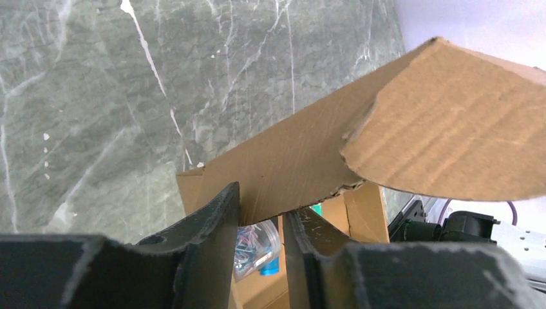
Prompt: How far is the fingertip position from the plain brown corrugated cardboard box @ (x=429, y=129), in mm?
Response: 91 millimetres.

